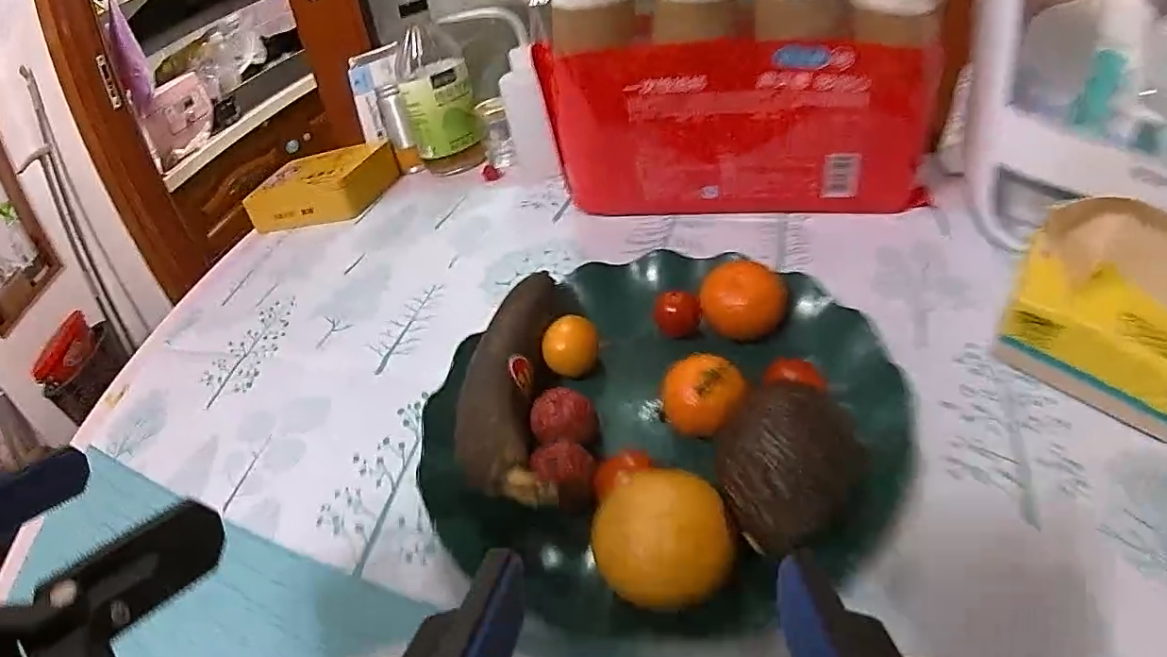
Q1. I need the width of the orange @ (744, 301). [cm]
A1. 4.7 centimeters.

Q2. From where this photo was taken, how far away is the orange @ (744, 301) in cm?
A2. 30.0 centimeters.

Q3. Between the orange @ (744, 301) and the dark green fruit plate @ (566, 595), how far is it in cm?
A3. 17.5 centimeters.

